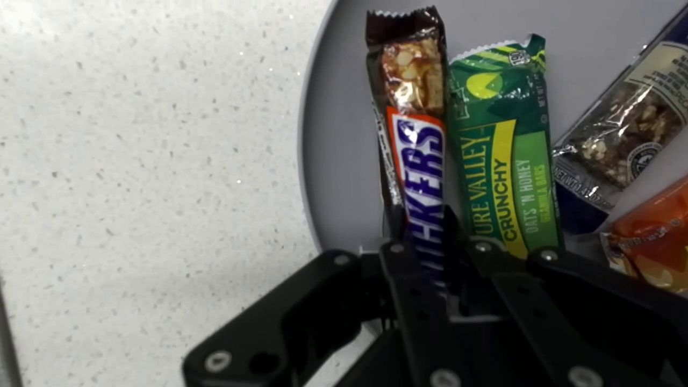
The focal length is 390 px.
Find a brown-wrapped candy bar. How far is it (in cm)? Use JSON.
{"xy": [405, 35], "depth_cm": 13.9}
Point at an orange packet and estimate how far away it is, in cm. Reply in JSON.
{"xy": [646, 239], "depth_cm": 17.8}
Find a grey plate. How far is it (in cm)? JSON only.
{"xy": [598, 31], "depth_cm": 18.5}
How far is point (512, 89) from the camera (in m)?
0.161
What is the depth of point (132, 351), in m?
0.207
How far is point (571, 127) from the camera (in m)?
0.189
